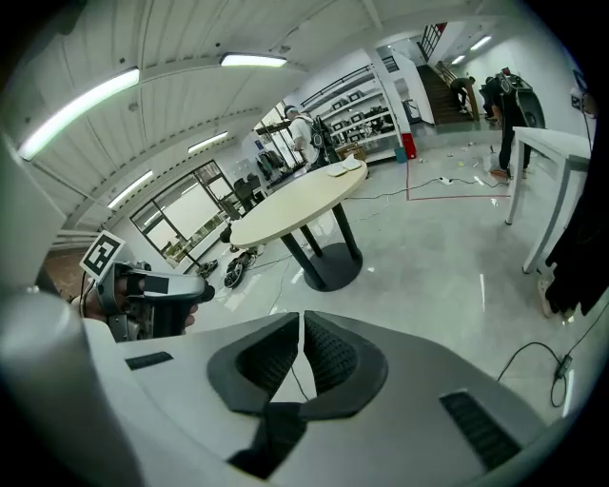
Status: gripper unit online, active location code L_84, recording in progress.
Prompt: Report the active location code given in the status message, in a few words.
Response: L_84

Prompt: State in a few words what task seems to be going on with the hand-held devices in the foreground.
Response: Testing or recording with hand-held grippers

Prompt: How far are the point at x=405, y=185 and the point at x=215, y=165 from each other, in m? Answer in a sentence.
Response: The point at x=405, y=185 and the point at x=215, y=165 sit about 6.11 m from each other.

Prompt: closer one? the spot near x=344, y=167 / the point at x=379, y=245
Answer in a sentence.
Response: In this photo, of the spot near x=344, y=167 and the point at x=379, y=245, the one closer to the camera is the spot near x=344, y=167.

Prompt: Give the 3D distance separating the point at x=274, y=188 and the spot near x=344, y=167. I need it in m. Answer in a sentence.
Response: Between the point at x=274, y=188 and the spot near x=344, y=167, the distance is 5.53 m.

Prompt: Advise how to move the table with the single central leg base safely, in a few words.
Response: Clear its top, then lift with two people

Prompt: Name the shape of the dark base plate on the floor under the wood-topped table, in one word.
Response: Round

